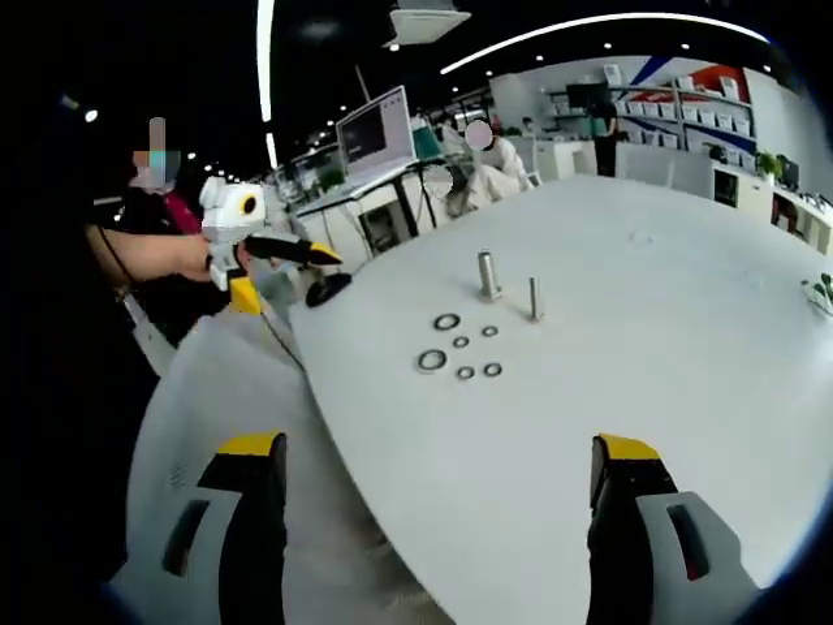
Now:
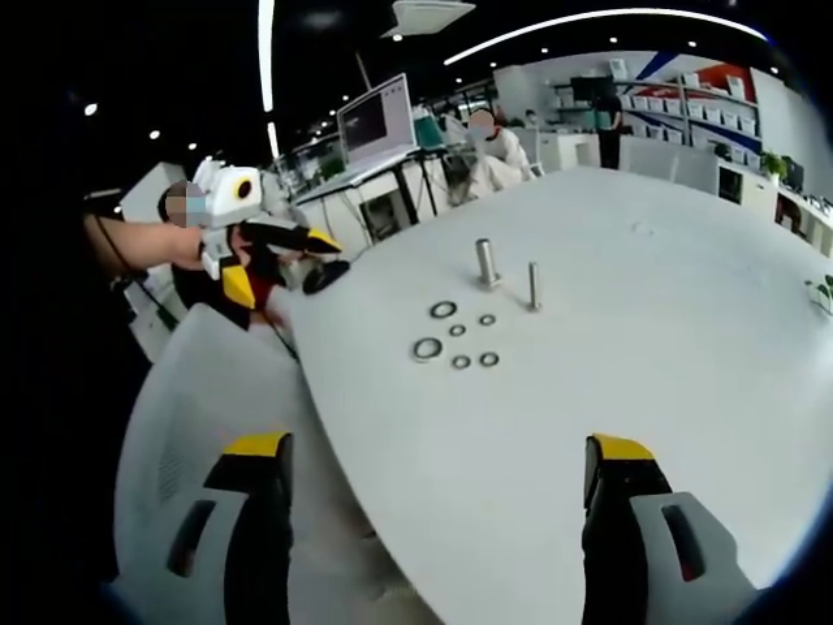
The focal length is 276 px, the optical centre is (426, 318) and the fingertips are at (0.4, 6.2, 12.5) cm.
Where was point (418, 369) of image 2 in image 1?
[423, 380]
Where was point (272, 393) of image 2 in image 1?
[279, 404]
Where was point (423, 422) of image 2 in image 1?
[429, 431]
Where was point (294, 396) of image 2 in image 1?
[301, 406]
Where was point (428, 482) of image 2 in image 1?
[436, 488]
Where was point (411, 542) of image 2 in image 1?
[420, 547]
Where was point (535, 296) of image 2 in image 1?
[536, 307]
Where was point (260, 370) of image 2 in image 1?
[267, 382]
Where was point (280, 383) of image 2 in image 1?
[287, 394]
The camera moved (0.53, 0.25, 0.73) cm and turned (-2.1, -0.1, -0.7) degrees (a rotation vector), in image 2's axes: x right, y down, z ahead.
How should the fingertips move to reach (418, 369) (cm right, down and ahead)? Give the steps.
Same point in image 1: (423, 380)
Lens distortion: small
With the camera's turn undone = (423, 380) rotated by (2.1, 0.1, 0.7) degrees = (423, 369)
Shift in x = 423 − 418 = 5 px, too small to triangulate
Depth by eye ≈ 28.1 cm
Right of the camera = (x − centre x) × depth ÷ focal length = (418 − 426) × 28.1 ÷ 276 = -0.8 cm
Down from the camera = (y − centre y) × depth ÷ focal length = (369 − 318) × 28.1 ÷ 276 = 5.2 cm
From the fingertips = (right, down, depth) − fingertips = (-0.8, 5.2, 28.1) − (0.4, 6.2, 12.5) = (-1.2, -1.0, 15.6) cm
Would the fingertips close on that exact spot? no
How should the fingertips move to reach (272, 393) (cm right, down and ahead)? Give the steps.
Same point in image 1: (279, 404)
Lens distortion: too large to triangulate
Depth by eye ≈ 28.5 cm
Right of the camera ≈ -18.4 cm
Down from the camera ≈ 9.1 cm
From the fingertips = (right, down, depth) − fingertips = (-18.4, 9.1, 28.5) − (0.4, 6.2, 12.5) = (-18.8, 2.9, 16.0) cm
Would the fingertips close on that exact spot? no
